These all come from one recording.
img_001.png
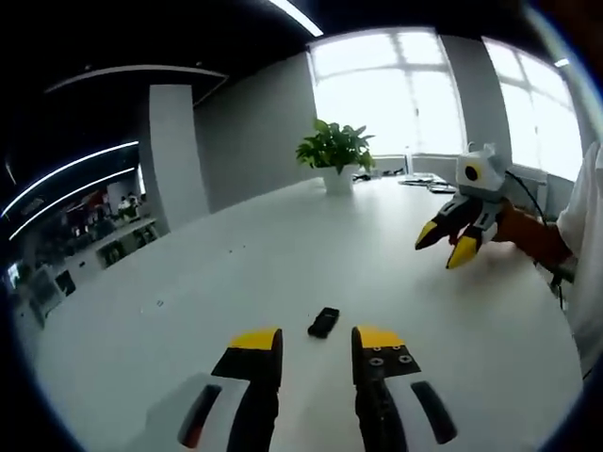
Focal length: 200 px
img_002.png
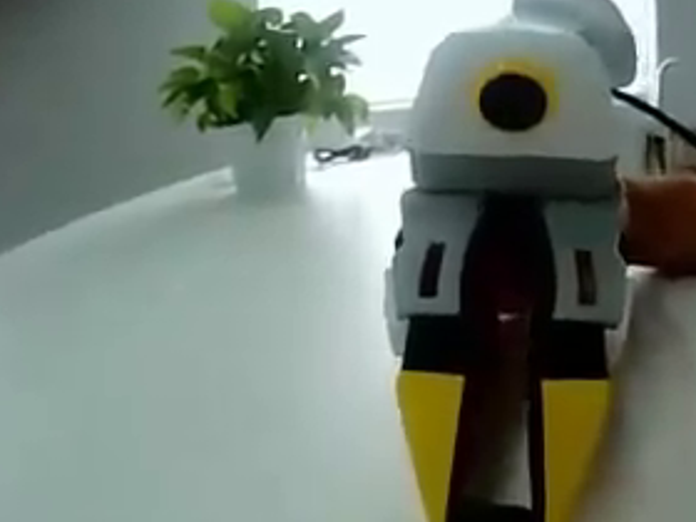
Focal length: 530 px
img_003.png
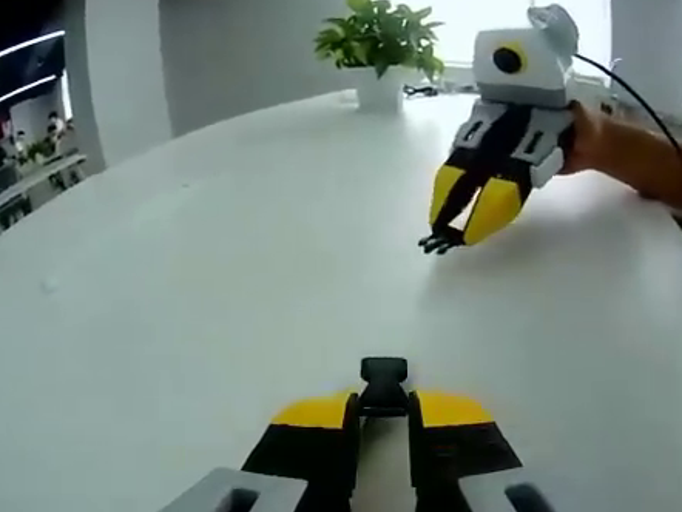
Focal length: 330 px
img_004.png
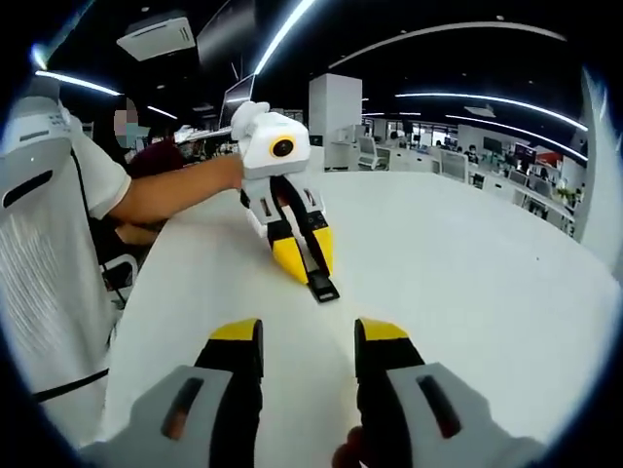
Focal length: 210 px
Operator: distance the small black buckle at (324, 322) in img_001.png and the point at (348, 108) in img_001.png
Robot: Approx. 96.3 inches.
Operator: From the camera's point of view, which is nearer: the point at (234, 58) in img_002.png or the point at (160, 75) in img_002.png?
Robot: The point at (234, 58) in img_002.png.
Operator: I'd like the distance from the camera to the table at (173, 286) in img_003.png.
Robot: Approx. 8.8 inches.
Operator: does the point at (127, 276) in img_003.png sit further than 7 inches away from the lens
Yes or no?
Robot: Yes.
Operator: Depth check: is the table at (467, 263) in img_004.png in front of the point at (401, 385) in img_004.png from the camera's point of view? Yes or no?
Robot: No.
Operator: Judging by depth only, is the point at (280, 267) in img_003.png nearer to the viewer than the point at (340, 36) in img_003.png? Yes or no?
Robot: Yes.
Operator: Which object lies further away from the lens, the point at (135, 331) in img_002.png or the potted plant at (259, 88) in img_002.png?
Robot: The potted plant at (259, 88) in img_002.png.
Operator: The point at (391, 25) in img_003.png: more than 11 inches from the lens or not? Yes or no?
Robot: Yes.
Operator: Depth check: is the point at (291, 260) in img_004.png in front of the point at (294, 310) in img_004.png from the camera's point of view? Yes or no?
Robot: No.
